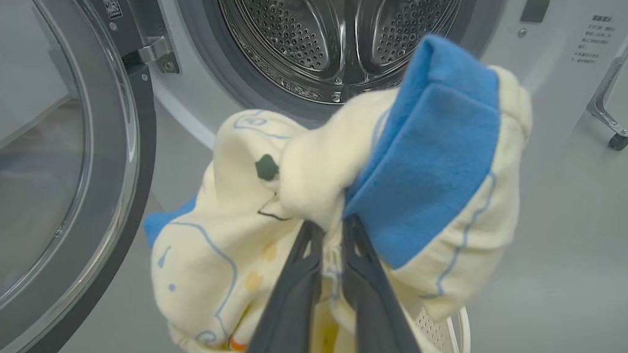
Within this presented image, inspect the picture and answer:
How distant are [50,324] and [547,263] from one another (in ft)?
2.521

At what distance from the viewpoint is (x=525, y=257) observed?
599 mm

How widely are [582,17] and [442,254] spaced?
12.66 inches

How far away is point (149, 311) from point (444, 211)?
618 millimetres

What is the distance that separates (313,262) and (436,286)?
48 millimetres

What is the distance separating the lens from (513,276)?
567 millimetres

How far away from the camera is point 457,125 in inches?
3.20

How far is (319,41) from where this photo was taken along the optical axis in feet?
1.323

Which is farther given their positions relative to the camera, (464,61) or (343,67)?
(343,67)

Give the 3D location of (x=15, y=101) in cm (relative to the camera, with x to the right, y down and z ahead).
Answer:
(-21.6, -5.4, 21.9)

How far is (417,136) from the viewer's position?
0.270ft

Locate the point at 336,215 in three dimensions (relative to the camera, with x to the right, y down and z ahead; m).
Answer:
(0.008, 0.013, 0.100)

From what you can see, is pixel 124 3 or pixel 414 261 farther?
pixel 124 3

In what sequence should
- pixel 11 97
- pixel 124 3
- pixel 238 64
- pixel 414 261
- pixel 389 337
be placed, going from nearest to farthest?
pixel 389 337 < pixel 414 261 < pixel 11 97 < pixel 124 3 < pixel 238 64

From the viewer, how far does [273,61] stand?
0.402m

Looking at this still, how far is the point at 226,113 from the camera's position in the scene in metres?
0.405

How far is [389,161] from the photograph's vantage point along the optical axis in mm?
87

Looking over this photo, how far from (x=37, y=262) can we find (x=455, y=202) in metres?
0.323

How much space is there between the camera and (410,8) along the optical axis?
0.329 m

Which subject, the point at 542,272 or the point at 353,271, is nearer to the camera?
the point at 353,271

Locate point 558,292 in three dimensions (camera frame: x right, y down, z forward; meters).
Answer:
(0.471, 0.225, 0.536)

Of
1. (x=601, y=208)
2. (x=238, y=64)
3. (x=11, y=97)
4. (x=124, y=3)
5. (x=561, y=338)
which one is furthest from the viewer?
(x=601, y=208)

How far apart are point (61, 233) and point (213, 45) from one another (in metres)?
0.237
